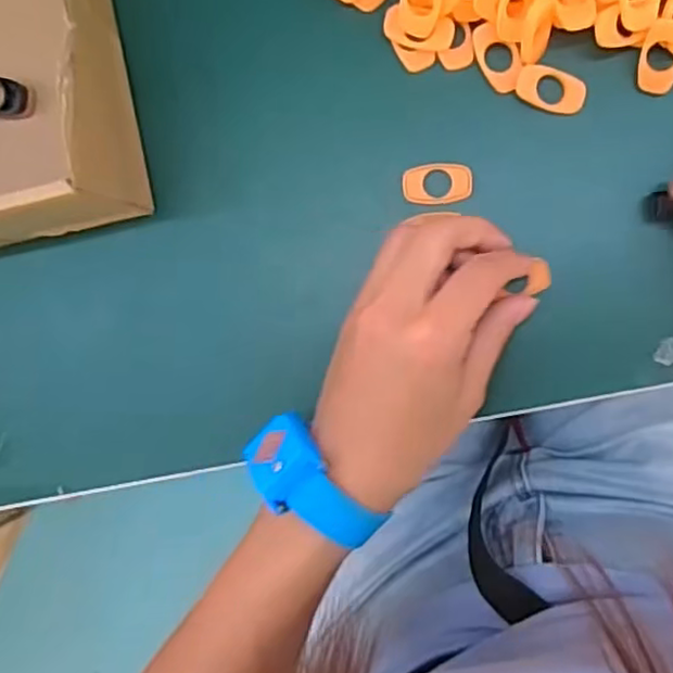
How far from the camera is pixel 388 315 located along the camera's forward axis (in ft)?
0.897

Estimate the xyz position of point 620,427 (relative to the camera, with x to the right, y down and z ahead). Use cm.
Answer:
(19.0, 6.1, 45.1)

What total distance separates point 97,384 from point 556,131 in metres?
0.260

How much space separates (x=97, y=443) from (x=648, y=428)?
0.330m

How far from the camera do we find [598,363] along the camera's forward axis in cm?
32.5

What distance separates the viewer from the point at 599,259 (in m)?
0.324

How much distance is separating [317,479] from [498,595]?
0.149 m

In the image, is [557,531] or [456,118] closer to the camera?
[456,118]

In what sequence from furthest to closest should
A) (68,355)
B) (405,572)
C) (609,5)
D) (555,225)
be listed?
(405,572), (68,355), (555,225), (609,5)

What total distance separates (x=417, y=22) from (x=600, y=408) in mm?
280

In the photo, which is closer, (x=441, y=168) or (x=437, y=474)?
(x=441, y=168)

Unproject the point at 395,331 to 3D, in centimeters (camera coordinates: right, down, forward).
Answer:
(2.4, -0.2, 27.1)

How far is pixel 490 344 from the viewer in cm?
30.5

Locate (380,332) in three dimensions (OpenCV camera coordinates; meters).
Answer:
(0.018, -0.002, 0.275)

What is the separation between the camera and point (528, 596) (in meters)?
0.364

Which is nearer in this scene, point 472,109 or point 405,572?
point 472,109

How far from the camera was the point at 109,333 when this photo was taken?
0.376 m

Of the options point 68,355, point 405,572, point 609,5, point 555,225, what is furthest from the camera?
point 405,572

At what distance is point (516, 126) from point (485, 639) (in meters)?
0.259

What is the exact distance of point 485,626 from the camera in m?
0.368

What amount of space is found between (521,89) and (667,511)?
0.274 metres

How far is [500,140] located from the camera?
0.328 m

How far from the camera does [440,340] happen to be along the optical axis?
26.8 centimetres
